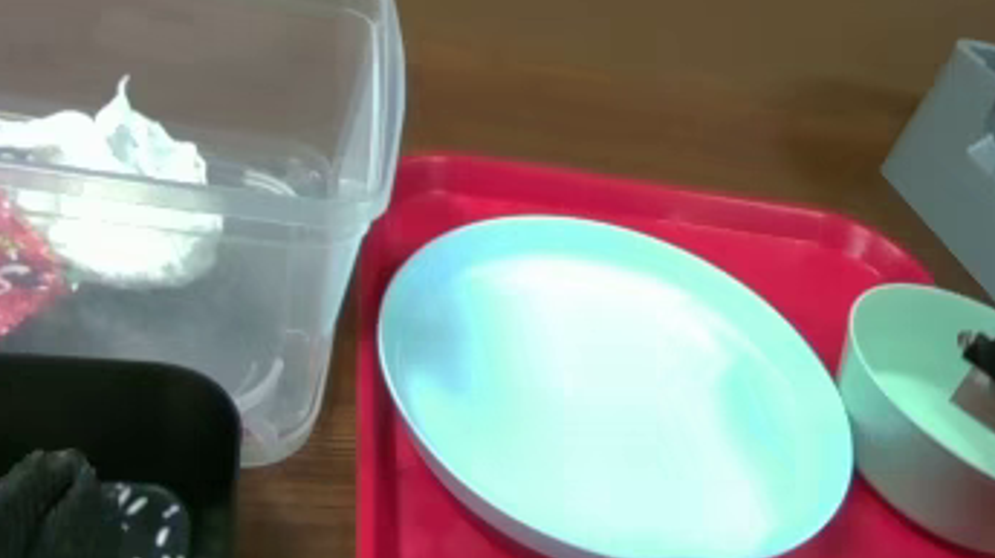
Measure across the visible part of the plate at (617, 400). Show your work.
Real span ≈ 17.6 cm
Opposite edges: (391, 393), (837, 393)
Apparent span = 837 - 391 = 446 px
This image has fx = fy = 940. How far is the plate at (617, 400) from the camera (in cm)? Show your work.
Depth = focal length * real span / apparent span = 940 * 17.6 / 446 = 37.1 cm
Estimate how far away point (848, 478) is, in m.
0.34
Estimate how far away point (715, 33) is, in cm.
65.8
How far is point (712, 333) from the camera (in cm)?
41.5
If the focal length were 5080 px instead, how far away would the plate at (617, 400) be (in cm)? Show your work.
Depth = focal length * real span / apparent span = 5080 * 17.6 / 446 = 200.5 cm
